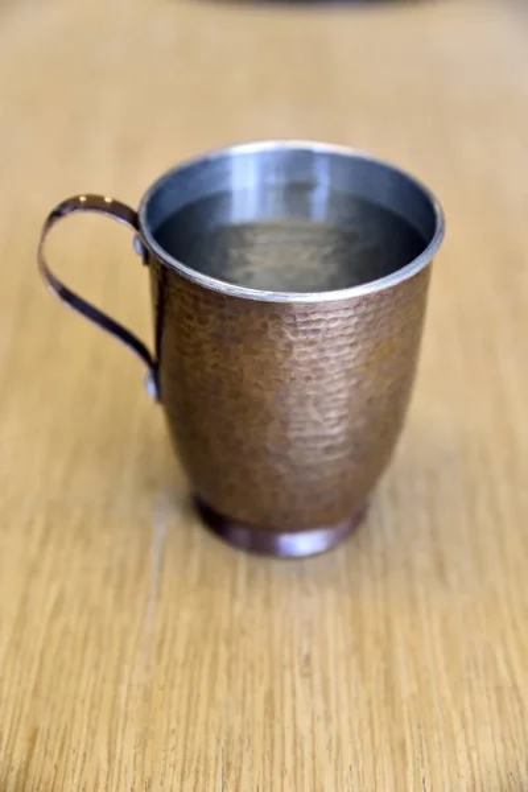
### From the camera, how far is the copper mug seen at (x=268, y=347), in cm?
Approximately 37.9 centimeters.

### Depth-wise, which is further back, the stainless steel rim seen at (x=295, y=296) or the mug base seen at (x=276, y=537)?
The mug base.

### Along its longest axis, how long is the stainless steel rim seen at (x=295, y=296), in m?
Best guess, 0.084 meters.

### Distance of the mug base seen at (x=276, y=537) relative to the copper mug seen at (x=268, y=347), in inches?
Roughly 3.1 inches in a straight line.

